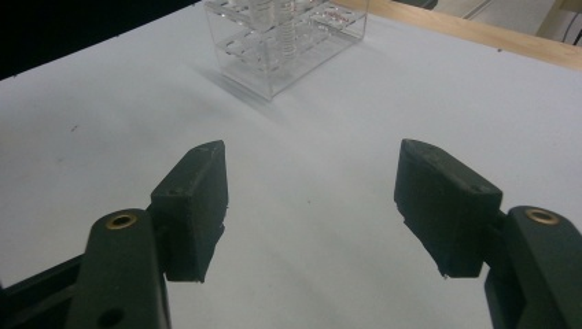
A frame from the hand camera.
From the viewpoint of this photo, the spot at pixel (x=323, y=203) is 210 mm away.
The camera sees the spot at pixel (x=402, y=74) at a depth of 304 mm.
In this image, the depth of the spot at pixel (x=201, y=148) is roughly 95 mm.
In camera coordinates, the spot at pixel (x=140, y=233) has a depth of 65 mm.
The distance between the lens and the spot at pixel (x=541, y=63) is 302 mm.
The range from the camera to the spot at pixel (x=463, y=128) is 249 mm.
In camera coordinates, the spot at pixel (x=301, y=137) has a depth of 254 mm.
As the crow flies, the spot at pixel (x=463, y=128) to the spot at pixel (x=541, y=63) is 142 mm.
